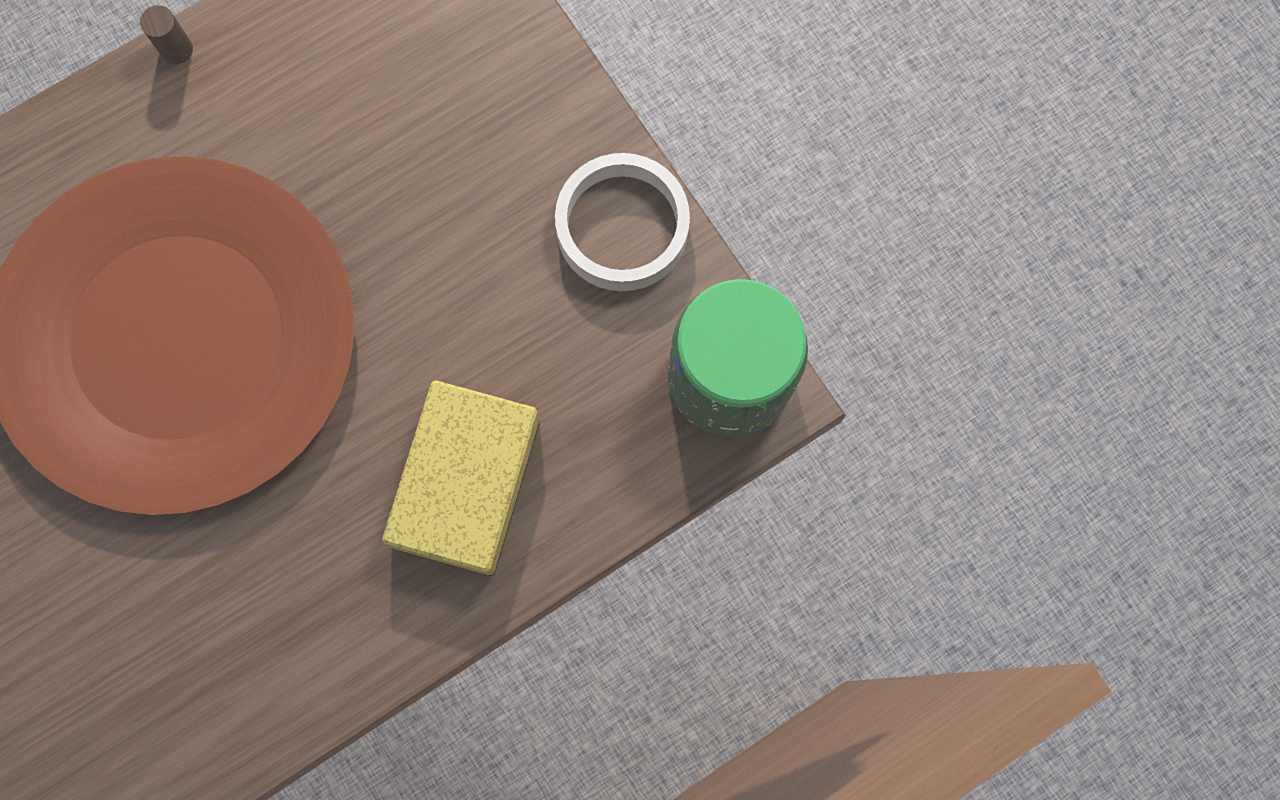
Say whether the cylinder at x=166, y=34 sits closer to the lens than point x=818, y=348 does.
yes
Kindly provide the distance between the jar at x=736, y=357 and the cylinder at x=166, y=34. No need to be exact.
46cm
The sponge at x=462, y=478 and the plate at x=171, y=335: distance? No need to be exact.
23cm
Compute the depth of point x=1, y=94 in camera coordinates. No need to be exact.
191cm
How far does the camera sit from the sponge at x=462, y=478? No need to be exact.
93cm
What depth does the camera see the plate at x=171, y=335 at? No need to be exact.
98cm
